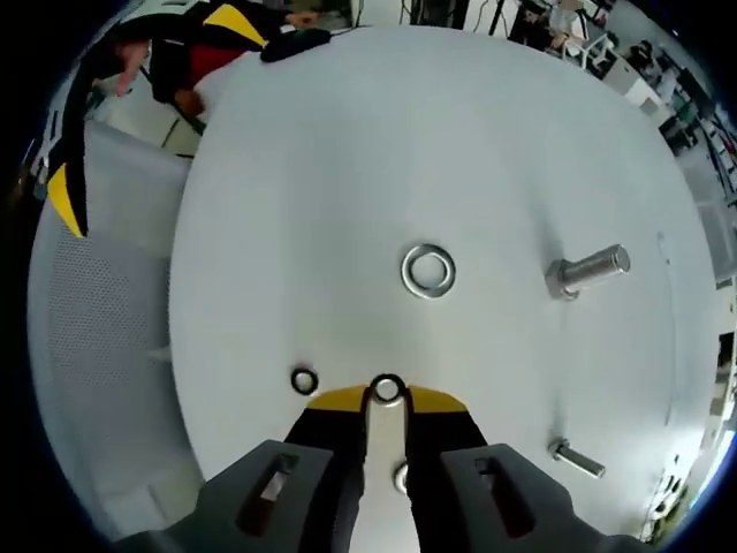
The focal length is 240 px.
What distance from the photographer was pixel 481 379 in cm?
13.2

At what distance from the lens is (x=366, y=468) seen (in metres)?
0.121

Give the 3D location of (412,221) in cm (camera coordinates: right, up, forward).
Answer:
(2.3, 3.8, 15.4)

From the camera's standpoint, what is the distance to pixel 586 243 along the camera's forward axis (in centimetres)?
14.8

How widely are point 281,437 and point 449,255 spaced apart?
0.160 metres

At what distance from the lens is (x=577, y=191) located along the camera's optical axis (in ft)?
0.522

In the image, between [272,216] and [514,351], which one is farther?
[272,216]

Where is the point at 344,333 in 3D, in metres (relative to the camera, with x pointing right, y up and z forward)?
(-0.019, -0.030, 0.140)

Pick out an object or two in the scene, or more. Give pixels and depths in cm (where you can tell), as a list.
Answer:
- white table (347, 173): 16.3 cm
- small upright bolt (575, 457)
- large upright steel bolt (587, 271): 10.6 cm
- large silver washer (428, 271): 14.6 cm
- small silver ring washer (388, 391)

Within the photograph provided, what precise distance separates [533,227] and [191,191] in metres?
0.293

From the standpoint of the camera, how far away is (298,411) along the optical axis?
13.0 centimetres

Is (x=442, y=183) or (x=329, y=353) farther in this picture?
(x=442, y=183)

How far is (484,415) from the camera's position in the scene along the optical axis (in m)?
0.127

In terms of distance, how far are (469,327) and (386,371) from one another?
0.184 feet

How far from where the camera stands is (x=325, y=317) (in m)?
0.142

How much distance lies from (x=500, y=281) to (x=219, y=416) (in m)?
0.216

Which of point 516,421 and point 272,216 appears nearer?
point 516,421

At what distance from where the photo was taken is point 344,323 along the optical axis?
0.141m
